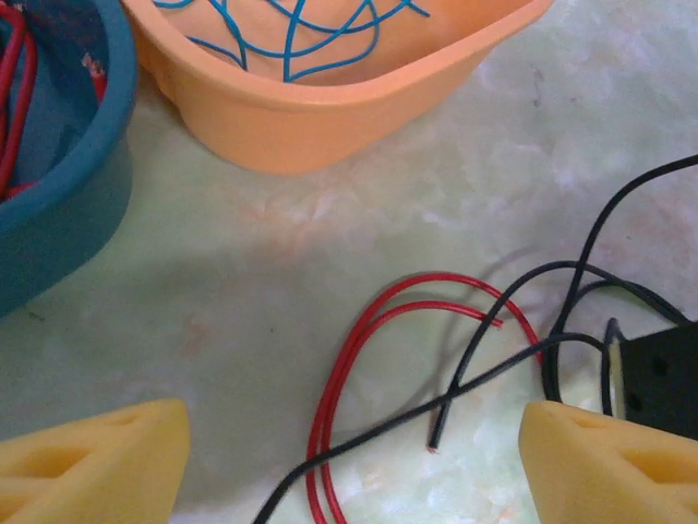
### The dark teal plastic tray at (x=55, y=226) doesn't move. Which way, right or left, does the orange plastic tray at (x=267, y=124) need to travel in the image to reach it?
Left.

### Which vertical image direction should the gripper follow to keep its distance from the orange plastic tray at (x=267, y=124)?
Down.

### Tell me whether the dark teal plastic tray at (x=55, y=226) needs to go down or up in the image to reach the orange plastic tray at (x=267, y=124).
Up.

